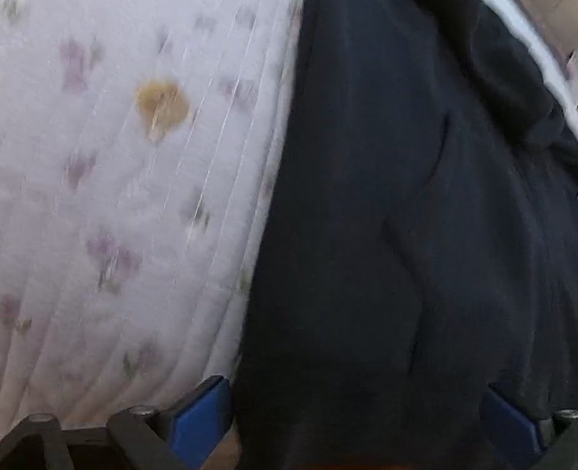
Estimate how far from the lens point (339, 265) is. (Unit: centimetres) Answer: 16.9 centimetres
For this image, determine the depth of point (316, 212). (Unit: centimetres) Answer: 17.0 centimetres
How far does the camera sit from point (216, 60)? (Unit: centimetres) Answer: 18.2 centimetres
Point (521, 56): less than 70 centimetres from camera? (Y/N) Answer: Y
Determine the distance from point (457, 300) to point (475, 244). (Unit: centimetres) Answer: 5.4 centimetres
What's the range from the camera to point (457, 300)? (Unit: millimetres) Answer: 195 millimetres
